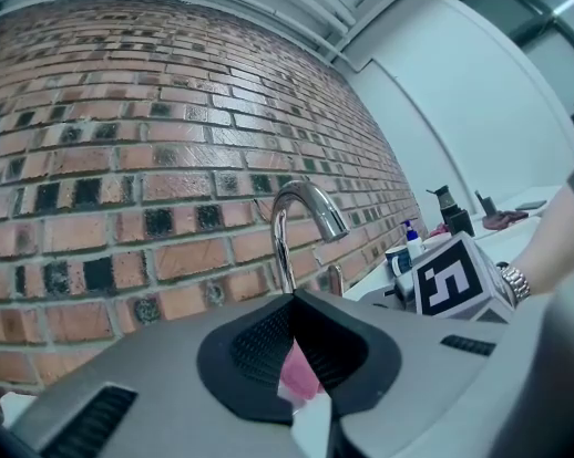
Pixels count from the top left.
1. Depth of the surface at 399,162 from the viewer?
1.149 meters
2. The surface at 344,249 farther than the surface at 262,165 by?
0.084 meters
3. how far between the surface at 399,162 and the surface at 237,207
1.425 meters
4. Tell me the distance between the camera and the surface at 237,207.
0.299 meters
